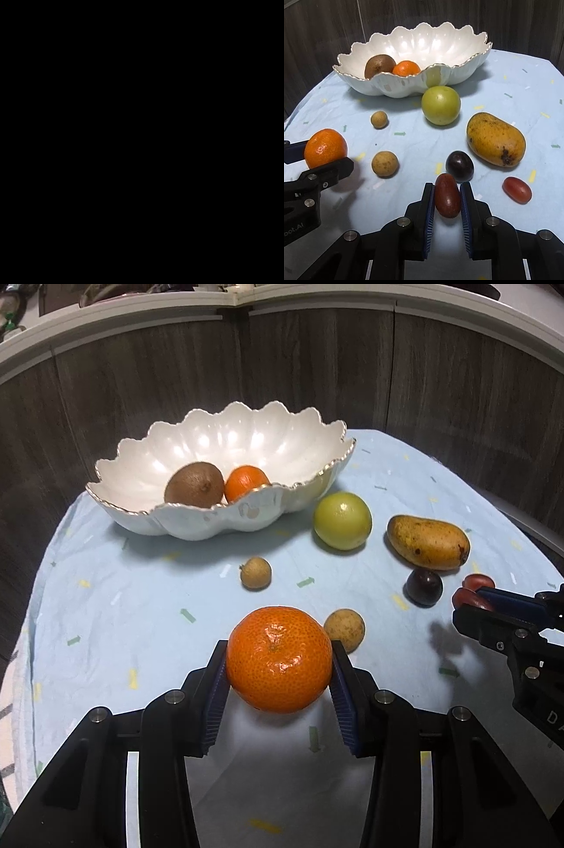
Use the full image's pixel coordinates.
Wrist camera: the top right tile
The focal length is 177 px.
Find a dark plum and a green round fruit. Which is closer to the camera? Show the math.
Dark plum: at (460, 166), depth ≈ 15.5 cm
Green round fruit: at (440, 105), depth ≈ 19.3 cm
Depths: 15.5 < 19.3
Closer: dark plum
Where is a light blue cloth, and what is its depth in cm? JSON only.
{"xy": [544, 93], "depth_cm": 26.2}
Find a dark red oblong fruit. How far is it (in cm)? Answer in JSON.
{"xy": [448, 195], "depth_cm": 10.8}
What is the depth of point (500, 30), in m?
0.511
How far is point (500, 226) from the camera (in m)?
0.071
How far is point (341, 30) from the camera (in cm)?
40.5
